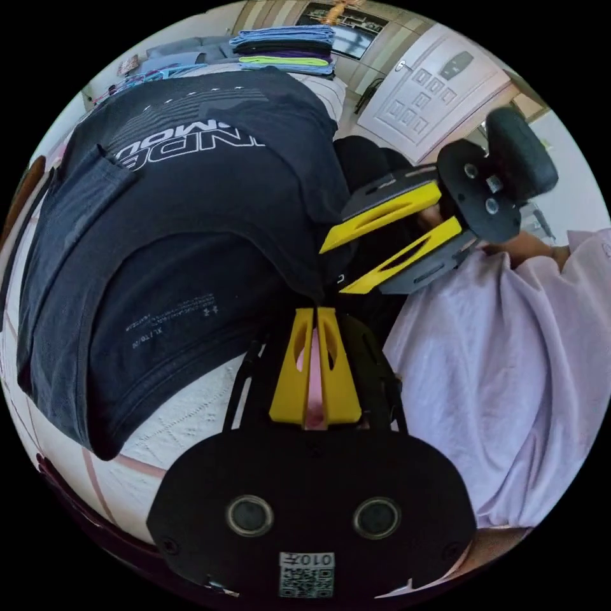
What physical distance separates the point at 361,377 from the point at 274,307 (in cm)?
12.5

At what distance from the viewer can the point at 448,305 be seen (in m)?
0.164

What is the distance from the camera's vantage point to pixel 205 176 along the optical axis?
0.442 feet

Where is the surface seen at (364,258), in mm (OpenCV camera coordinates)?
(87, -81, 258)

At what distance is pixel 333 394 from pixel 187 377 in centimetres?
12.1

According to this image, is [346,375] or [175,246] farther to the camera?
[175,246]

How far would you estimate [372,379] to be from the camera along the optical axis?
0.074m

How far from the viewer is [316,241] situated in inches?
9.23

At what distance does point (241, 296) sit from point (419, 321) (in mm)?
186

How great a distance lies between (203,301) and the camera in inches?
5.10

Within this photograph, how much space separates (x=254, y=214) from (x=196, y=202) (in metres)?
0.058

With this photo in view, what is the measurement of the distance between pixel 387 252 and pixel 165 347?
0.294 m

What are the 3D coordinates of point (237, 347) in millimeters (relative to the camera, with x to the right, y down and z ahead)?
(-62, 31, 149)

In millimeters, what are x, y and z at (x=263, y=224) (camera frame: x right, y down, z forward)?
(-44, -87, 163)

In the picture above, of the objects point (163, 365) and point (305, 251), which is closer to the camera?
point (163, 365)

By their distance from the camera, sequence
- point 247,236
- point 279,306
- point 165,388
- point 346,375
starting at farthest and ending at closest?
point 279,306
point 247,236
point 165,388
point 346,375

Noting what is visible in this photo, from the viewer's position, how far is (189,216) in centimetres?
12.5

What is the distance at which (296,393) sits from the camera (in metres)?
0.070

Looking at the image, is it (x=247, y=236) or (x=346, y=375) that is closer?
(x=346, y=375)

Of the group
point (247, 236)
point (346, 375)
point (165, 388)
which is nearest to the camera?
point (346, 375)

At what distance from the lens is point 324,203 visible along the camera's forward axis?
0.222m

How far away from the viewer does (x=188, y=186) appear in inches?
4.99

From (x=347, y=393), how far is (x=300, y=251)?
17.9cm
